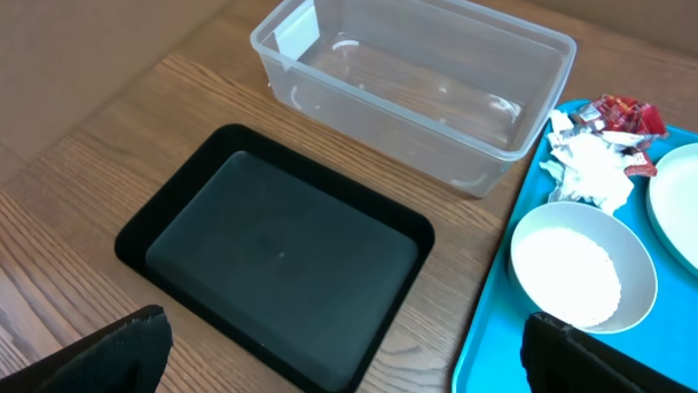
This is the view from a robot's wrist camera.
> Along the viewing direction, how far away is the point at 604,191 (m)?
0.386
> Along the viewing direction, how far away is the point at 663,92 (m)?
0.482
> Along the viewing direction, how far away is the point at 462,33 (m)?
0.449
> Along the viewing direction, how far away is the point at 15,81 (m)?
0.407
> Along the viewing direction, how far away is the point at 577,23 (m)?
0.552
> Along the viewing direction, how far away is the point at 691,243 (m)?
0.374
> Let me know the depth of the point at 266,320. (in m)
0.358
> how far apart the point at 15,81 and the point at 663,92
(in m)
0.784
